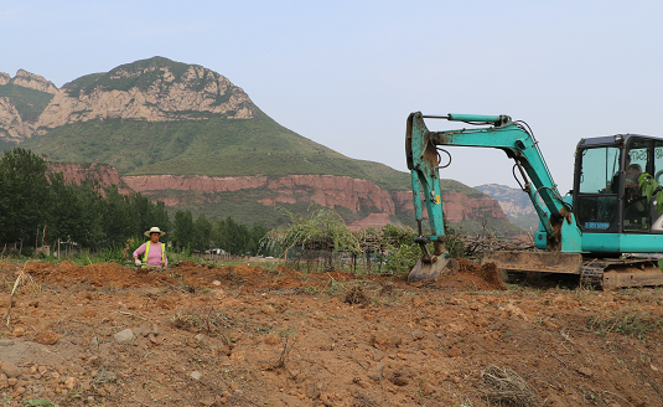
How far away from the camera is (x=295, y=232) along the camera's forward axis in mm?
11737

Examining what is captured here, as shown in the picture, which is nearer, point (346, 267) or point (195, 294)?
point (195, 294)

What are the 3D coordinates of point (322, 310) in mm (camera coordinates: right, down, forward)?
(-97, 1181, 6169)

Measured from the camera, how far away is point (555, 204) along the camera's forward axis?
10.2 meters

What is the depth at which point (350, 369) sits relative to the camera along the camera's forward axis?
4537 mm

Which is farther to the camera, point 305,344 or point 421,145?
point 421,145

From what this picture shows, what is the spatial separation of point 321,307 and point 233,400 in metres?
2.64

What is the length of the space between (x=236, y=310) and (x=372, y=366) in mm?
1558

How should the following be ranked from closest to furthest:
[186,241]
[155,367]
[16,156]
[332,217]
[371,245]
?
[155,367]
[332,217]
[371,245]
[16,156]
[186,241]

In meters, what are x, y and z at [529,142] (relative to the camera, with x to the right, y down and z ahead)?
(3.45, -1.07, 9.86)

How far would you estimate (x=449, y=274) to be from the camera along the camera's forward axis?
9403 mm

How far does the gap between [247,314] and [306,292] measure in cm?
223

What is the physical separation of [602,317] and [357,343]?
118 inches

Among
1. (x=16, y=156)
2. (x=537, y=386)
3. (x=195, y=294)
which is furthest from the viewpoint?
(x=16, y=156)

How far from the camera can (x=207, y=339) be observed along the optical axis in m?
4.55

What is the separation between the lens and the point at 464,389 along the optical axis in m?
4.63

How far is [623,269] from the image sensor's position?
10.3 meters

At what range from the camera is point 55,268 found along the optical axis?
8072 mm

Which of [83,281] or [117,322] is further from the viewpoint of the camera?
[83,281]

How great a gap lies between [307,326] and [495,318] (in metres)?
2.27

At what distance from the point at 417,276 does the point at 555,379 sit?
14.5 ft

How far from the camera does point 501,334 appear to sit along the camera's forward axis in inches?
227

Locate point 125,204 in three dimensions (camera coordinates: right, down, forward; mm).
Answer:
(-18288, 68, 49204)
